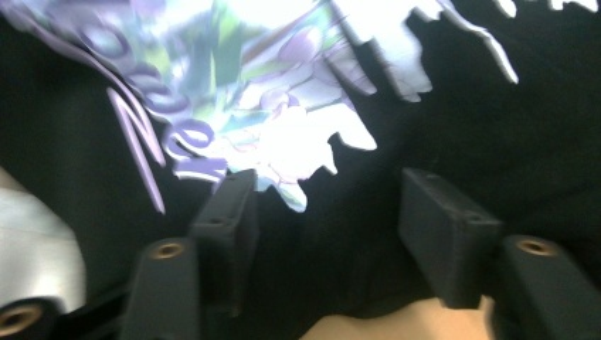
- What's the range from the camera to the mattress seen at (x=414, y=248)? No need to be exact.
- I can't find the mattress in this picture.
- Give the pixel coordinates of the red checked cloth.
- There isn't a red checked cloth in this view.
- what is distance between the point at (x=301, y=77) and the point at (x=254, y=63)
No need to be exact.
- around 0.02 m
- How far from the camera would you say the cloth seen at (x=496, y=121) is? No need to be exact.
- around 0.11 m
- What distance is the point at (x=376, y=235) from the camera at? No need to be exact.
- around 0.11 m
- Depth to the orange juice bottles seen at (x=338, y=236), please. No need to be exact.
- I can't find the orange juice bottles in this picture.
